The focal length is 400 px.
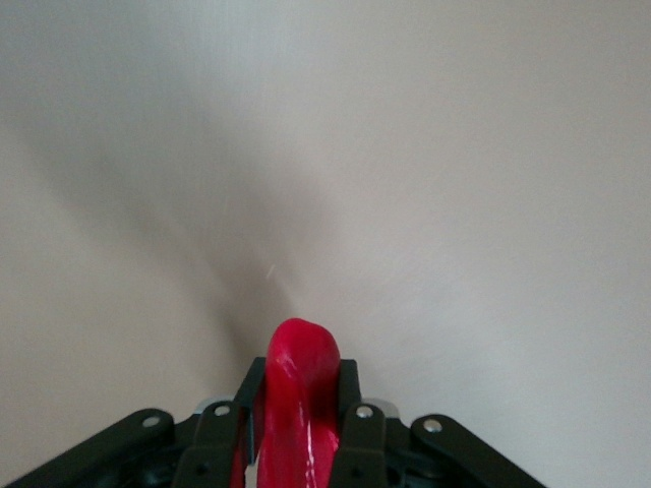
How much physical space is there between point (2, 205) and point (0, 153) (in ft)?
0.092

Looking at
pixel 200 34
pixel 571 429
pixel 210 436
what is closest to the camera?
pixel 210 436

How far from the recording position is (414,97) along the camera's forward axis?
0.206 metres

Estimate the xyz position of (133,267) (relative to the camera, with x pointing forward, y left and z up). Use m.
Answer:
(0.219, 0.109, -0.011)

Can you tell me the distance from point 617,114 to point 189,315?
0.259 meters

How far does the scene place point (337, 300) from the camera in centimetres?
22.5

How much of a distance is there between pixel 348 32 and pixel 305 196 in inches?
3.40

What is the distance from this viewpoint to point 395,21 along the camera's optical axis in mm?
199

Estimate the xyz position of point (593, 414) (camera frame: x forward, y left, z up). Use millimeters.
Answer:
(242, -164, -103)

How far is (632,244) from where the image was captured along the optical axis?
0.222 meters

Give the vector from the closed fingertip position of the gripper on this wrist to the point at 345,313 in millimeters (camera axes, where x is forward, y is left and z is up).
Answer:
(62, -20, 25)

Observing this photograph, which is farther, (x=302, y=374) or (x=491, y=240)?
(x=491, y=240)

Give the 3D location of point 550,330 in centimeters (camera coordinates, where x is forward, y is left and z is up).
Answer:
(23.2, -13.1, -4.9)

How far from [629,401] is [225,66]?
0.306 meters

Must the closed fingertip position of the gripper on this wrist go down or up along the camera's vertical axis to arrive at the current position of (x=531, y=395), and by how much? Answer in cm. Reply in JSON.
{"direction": "down", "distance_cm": 2.8}

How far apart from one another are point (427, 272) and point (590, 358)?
0.377 ft

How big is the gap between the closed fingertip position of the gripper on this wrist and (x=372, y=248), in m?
0.090

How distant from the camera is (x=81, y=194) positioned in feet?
0.691

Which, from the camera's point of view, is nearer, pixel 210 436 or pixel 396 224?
pixel 210 436

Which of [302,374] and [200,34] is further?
[200,34]

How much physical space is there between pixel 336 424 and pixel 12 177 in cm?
21.0

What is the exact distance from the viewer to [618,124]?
0.210m

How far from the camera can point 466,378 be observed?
0.774ft

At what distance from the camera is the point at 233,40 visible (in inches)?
7.81

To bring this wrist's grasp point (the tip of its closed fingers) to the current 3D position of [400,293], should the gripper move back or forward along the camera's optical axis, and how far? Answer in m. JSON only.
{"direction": "forward", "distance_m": 0.061}

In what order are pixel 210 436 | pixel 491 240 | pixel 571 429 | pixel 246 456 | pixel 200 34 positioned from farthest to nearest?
pixel 571 429 > pixel 491 240 > pixel 200 34 > pixel 246 456 > pixel 210 436

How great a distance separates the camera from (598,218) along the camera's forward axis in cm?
21.9
